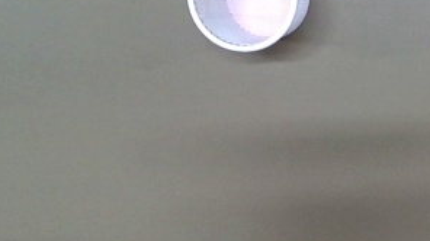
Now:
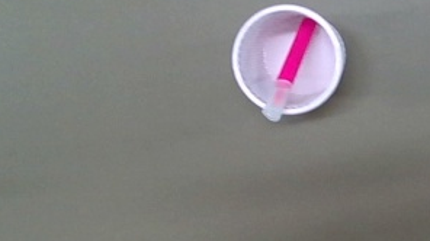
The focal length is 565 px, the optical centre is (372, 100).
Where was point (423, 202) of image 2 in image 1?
[369, 159]
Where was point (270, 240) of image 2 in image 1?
[214, 177]
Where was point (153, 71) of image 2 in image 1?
out of view
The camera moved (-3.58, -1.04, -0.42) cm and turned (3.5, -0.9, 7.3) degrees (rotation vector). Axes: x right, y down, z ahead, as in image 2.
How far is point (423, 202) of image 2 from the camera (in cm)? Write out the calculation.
Match in image 1: (369, 159)
Lens distortion: small
Without the rotation = (369, 159) rotated by (-3.5, 0.9, -7.3) degrees = (388, 193)
Disparity in x = 388 − 423 = -35 px
Pixels from centre = 388 − 372 = 16 px
Depth = (focal length × move right − pixels from centre × move ahead) / disparity = (565 × (-3.58) − 16 × (-0.42)) / (-35) = (-2022.7 − (-6.72)) / (-35) = -2015.98 / (-35) = 57.6 cm
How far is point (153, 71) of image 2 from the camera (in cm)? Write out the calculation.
Match in image 1: out of view, so can't triangulate
Depth by eye ≈ 55.5 cm
